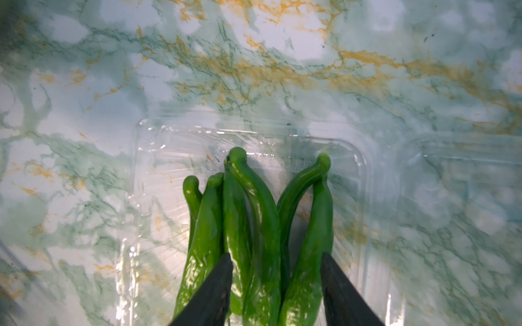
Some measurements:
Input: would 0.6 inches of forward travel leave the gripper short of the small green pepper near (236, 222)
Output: Yes
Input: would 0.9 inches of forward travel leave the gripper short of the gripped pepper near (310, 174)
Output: Yes
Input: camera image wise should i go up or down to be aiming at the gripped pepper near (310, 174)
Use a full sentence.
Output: Judging by the wrist camera, the tool tip reaches alignment with the gripped pepper near (310, 174) by moving up.
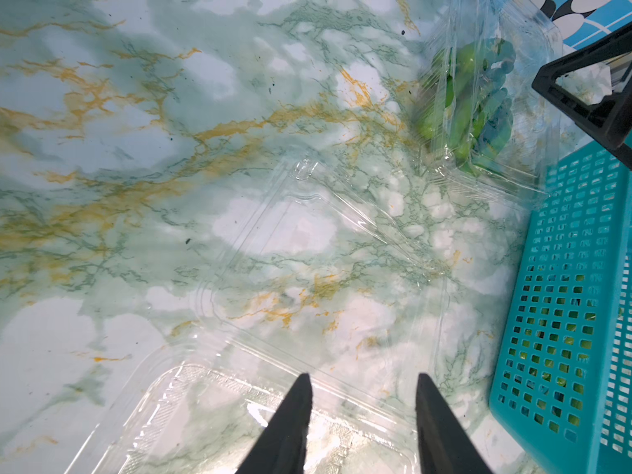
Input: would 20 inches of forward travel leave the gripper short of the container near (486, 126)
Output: No
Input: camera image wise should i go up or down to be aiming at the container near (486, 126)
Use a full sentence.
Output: Judging by the wrist camera, the tool tip reaches alignment with the container near (486, 126) by moving up.
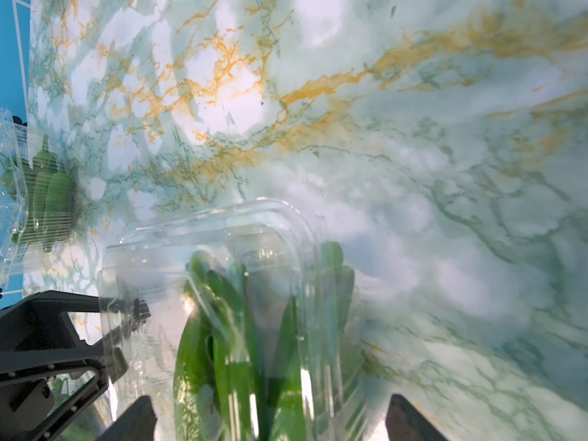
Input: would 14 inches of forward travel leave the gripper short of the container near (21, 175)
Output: No
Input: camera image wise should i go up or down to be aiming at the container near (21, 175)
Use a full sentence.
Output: Judging by the wrist camera, the tool tip reaches alignment with the container near (21, 175) by moving up.
